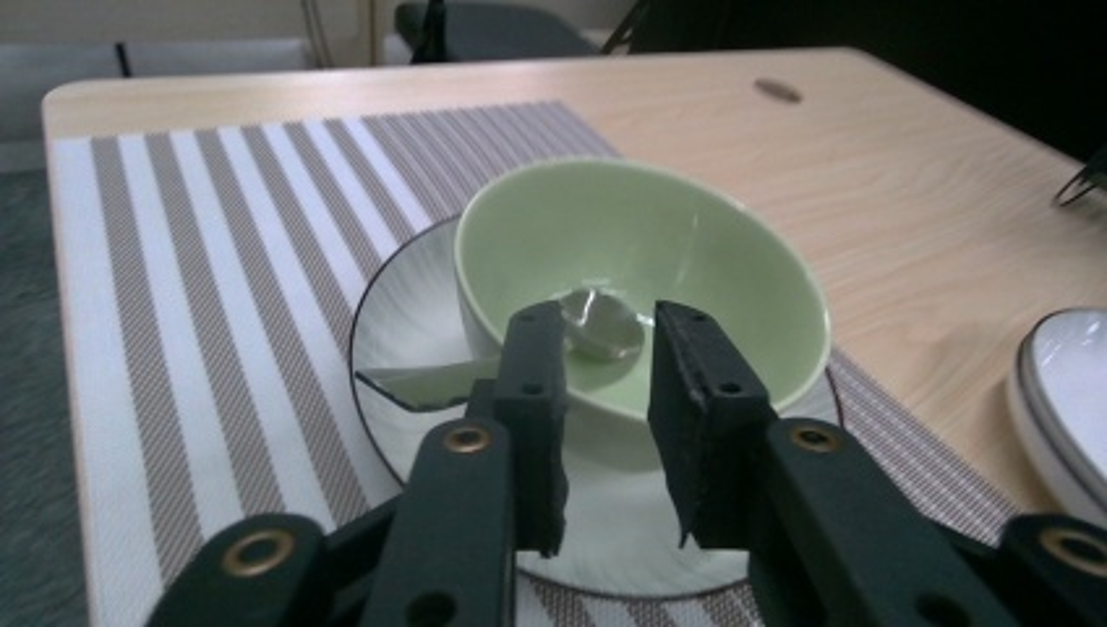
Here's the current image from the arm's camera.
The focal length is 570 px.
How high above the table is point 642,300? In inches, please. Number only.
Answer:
1.0
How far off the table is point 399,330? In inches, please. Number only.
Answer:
0.7
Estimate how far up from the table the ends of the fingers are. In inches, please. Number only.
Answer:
4.0
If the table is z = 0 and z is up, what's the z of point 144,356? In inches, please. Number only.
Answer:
0.0
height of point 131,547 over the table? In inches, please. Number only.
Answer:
0.0
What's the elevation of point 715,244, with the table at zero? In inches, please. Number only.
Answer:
2.4
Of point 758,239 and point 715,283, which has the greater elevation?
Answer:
point 758,239
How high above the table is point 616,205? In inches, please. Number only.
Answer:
2.4
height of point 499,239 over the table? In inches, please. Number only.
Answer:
2.4
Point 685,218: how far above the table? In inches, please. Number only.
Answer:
2.5
